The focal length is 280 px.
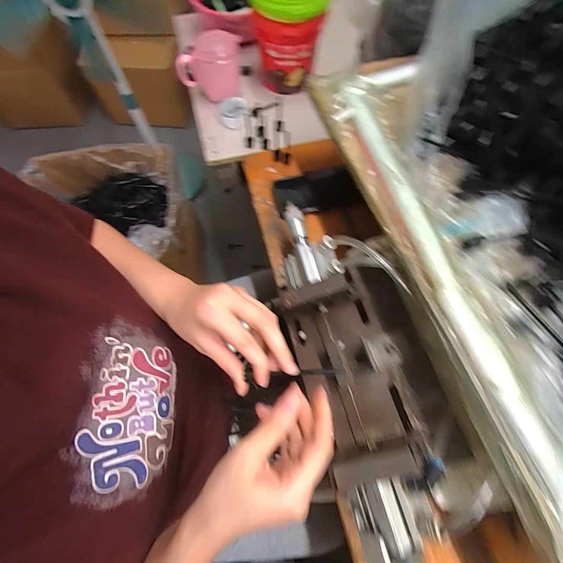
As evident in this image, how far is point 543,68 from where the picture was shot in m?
0.28

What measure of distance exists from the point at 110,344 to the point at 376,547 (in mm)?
282

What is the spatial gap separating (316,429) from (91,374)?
177 mm

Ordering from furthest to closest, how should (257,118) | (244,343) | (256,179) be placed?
(257,118) → (256,179) → (244,343)

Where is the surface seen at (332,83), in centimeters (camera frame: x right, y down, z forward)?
(7.0, -26.8, 38.6)

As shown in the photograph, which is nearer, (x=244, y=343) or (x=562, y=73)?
(x=244, y=343)

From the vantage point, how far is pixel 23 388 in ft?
0.58

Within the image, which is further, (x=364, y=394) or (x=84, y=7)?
(x=84, y=7)

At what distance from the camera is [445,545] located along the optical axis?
1.007ft

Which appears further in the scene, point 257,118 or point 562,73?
point 257,118

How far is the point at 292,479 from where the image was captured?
0.683 ft

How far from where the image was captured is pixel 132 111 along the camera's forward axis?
3.434ft

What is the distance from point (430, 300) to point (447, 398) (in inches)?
4.61

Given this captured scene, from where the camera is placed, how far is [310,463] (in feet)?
0.70

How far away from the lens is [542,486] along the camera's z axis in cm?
19.8

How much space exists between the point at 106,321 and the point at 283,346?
149 millimetres

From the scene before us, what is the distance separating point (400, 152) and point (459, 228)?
0.370 ft

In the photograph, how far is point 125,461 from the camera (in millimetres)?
219

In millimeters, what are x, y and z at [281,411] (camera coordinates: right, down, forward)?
(0, 106, 231)

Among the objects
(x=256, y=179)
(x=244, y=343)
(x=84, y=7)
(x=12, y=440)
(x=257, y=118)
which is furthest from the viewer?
(x=84, y=7)

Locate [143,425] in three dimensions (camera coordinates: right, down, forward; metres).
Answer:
(-0.118, 0.123, 0.243)

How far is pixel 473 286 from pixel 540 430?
0.12 metres

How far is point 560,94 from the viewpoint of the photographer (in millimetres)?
265
